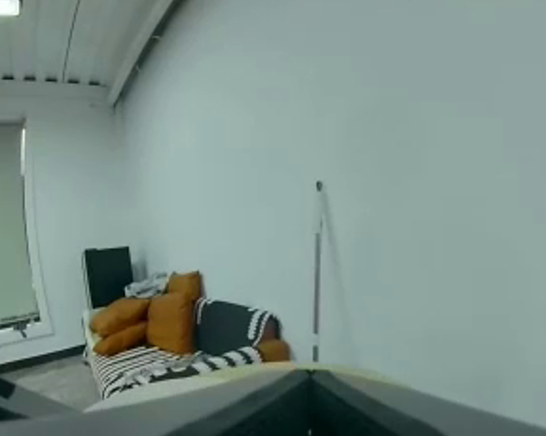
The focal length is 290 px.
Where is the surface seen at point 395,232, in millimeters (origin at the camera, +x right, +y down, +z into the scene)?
(331, 37, 733)

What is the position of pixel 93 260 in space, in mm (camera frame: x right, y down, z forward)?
(-1496, 334, 2241)

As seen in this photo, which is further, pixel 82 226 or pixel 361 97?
pixel 82 226

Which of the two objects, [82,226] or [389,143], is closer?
[389,143]

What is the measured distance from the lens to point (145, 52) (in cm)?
238.1

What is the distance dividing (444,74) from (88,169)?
10.594 ft

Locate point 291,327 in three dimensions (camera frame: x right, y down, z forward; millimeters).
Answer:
(65, 434, 1096)

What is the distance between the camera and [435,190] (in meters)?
0.640

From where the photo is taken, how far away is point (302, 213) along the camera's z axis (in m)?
1.002

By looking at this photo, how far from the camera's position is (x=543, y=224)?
0.447 metres

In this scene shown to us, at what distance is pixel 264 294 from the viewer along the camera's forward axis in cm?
121.1

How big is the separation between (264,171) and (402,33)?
0.695m

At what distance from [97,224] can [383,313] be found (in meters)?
2.950

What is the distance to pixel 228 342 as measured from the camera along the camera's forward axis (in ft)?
4.093

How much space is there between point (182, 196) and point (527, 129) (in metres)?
1.719

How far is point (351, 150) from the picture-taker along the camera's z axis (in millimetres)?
829

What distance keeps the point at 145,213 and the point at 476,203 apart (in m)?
2.460

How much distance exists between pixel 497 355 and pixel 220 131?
1.401 meters

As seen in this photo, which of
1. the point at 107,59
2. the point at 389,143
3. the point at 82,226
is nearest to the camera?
the point at 389,143

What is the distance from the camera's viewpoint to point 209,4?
4.842 ft

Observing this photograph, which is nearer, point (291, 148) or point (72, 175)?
point (291, 148)

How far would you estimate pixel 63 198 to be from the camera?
2.653 m

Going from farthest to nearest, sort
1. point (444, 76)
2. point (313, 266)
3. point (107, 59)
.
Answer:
point (107, 59) > point (313, 266) > point (444, 76)
